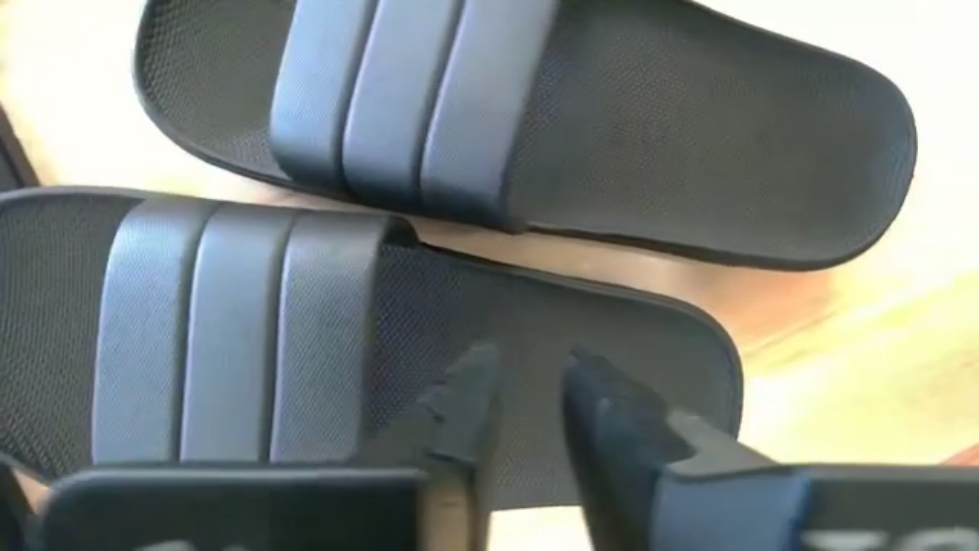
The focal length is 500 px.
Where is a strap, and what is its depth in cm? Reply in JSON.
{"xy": [260, 273], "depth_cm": 13.1}
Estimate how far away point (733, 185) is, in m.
0.173
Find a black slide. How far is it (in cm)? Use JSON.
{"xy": [623, 121], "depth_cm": 17.1}
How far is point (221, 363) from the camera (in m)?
0.130
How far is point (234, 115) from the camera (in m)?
0.162
